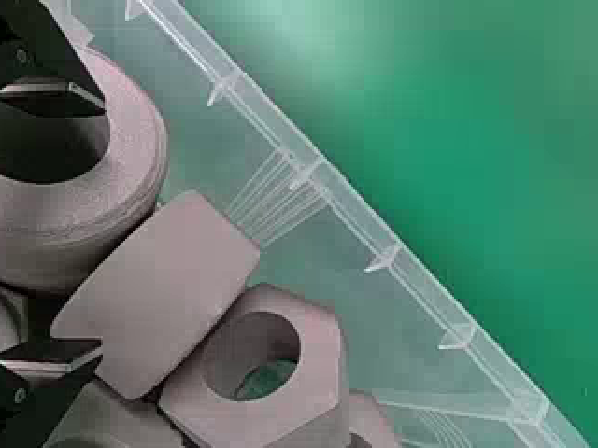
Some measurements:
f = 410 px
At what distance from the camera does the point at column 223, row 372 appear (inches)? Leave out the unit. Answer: 8.3
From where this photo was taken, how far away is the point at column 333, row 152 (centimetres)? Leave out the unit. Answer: 36.9
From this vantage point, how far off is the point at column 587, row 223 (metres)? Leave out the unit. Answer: 0.475
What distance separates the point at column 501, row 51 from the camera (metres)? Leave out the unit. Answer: 0.513
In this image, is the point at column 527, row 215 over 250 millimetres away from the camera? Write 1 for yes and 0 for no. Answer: 1
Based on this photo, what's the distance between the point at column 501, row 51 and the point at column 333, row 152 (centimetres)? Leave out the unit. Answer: 30.5
